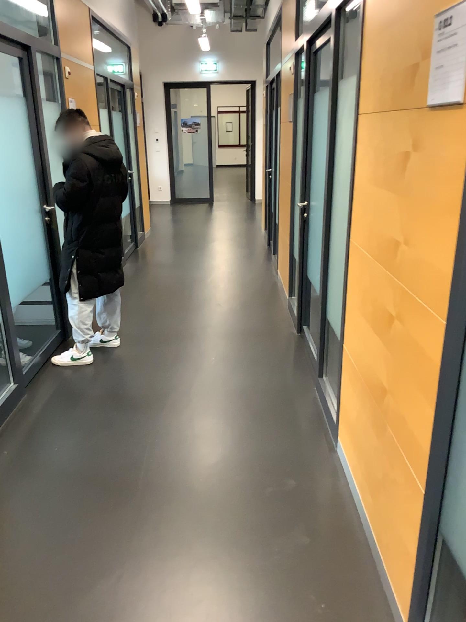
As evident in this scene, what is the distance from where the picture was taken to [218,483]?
2.36m

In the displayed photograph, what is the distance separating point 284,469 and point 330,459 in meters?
0.24

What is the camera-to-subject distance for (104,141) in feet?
11.2

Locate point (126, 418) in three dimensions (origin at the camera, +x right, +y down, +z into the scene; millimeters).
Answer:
(-595, 639, 2900)

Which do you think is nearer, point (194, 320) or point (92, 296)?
point (92, 296)

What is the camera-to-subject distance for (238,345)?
3.86 metres

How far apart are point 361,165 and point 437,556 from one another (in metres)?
1.37

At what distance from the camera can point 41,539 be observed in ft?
6.70

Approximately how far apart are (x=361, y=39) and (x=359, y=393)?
54.3 inches

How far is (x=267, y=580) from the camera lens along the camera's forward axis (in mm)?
1838

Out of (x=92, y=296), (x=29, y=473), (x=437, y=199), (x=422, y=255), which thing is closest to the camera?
(x=437, y=199)

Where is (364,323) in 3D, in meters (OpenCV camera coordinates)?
(0.51, 0.07, 2.00)

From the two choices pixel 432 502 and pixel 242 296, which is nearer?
pixel 432 502

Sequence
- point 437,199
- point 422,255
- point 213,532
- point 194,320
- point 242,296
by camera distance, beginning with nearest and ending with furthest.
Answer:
point 437,199
point 422,255
point 213,532
point 194,320
point 242,296

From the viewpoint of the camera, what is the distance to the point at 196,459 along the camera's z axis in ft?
8.32

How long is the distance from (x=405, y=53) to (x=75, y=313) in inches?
116

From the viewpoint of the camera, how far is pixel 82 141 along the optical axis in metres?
3.39

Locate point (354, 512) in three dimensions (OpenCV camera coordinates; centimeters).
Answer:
(51, 87, 214)

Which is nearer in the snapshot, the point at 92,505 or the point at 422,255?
the point at 422,255

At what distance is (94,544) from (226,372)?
62.4 inches

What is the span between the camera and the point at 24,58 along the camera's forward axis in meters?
3.33

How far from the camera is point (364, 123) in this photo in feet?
6.36

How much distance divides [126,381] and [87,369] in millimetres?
361
